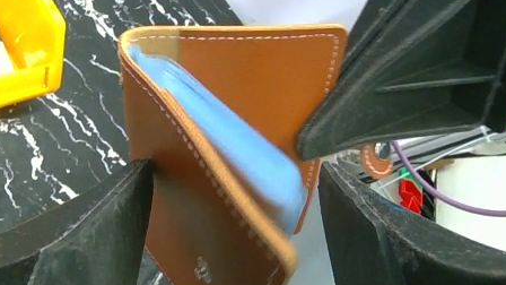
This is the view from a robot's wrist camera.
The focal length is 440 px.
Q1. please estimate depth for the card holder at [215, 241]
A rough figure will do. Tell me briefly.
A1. I'd say 13 centimetres.

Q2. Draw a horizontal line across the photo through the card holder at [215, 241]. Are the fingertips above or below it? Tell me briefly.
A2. The fingertips appear above the card holder at [215, 241] in the photo.

